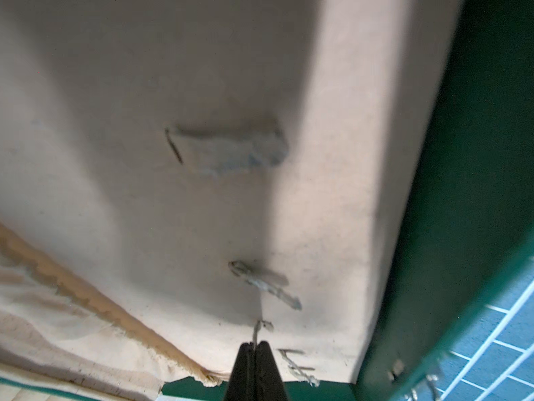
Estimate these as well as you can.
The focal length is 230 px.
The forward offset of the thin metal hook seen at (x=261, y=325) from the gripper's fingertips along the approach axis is 1 centimeter.
